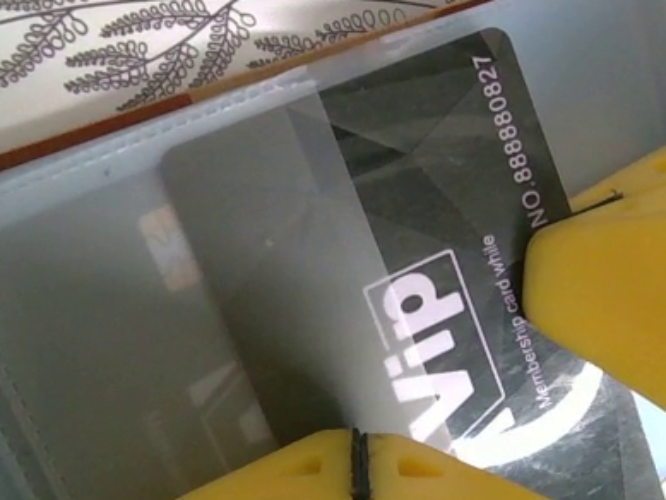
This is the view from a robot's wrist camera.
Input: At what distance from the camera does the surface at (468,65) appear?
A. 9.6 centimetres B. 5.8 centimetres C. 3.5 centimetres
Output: A
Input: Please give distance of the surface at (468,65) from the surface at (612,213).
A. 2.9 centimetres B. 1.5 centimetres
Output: A
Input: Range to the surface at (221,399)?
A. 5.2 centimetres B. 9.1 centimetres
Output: B
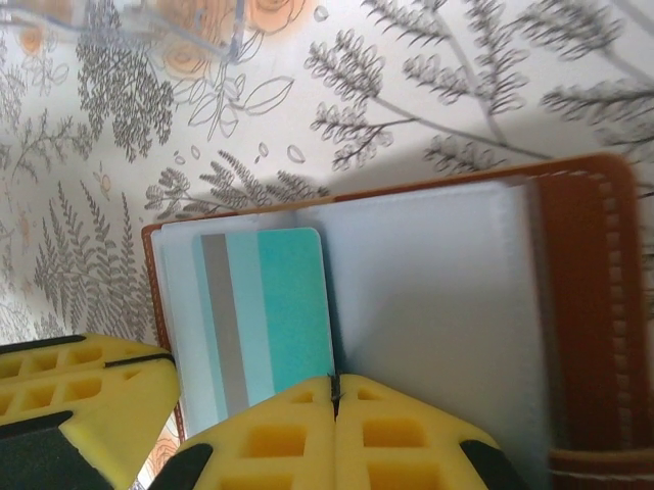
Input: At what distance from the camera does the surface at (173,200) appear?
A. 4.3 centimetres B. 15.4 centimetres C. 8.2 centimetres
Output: B
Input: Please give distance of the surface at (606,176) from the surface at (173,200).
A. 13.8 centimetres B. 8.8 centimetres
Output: A
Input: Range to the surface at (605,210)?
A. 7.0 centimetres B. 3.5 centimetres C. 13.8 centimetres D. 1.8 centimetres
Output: A
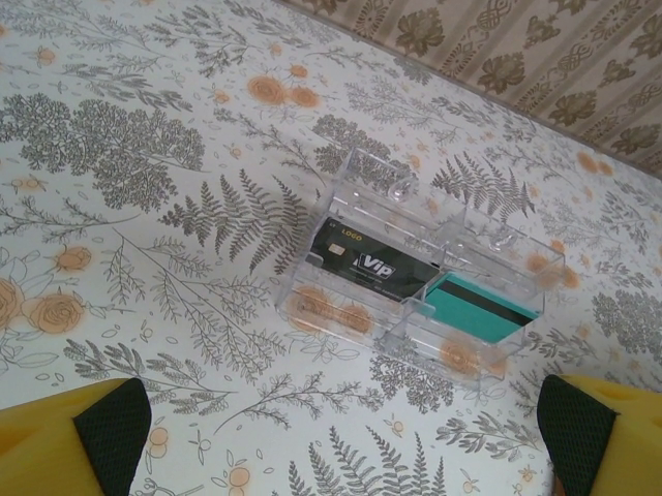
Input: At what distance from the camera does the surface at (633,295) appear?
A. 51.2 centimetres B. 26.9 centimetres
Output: A
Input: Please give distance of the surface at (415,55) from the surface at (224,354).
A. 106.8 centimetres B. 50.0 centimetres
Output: B
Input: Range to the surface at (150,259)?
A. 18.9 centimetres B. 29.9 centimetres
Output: B
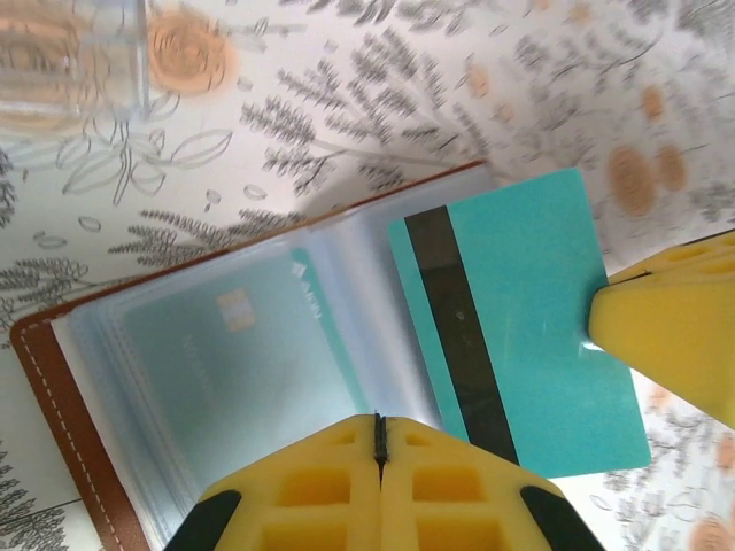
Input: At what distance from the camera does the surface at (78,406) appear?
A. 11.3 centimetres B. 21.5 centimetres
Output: A
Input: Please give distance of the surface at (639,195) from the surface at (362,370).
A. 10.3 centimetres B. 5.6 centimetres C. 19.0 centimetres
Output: C
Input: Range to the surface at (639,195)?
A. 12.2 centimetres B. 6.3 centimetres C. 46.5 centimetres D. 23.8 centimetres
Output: D
